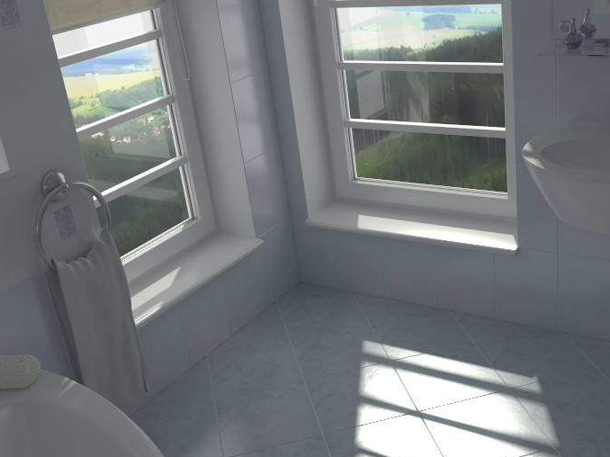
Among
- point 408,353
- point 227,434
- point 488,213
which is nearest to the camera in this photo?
point 227,434

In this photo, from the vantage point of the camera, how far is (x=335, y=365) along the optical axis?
3.02 metres

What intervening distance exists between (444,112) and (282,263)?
0.99 m

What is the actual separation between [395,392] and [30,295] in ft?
4.13

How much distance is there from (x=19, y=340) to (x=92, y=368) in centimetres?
27

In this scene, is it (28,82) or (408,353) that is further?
(408,353)

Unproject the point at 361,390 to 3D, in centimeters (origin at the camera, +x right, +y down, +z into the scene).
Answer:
(20, 58, 285)

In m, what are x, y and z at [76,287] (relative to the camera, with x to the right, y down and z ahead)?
(-0.72, 0.18, 2.55)

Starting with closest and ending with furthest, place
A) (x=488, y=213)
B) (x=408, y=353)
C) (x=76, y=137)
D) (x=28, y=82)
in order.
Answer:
1. (x=28, y=82)
2. (x=76, y=137)
3. (x=408, y=353)
4. (x=488, y=213)

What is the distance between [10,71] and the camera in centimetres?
234

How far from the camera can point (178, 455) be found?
2.66 m

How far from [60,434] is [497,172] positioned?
1.87m

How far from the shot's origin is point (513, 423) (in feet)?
8.42

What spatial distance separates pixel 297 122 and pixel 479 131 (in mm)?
767

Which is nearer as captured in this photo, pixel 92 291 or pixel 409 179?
pixel 92 291

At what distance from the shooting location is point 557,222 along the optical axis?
2852mm

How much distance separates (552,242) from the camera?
289cm

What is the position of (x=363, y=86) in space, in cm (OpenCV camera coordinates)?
(24, -60, 334)

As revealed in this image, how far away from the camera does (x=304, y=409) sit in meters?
2.79

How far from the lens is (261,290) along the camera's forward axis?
3.47 metres

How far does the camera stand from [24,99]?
2395 mm

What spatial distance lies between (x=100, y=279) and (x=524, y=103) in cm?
155
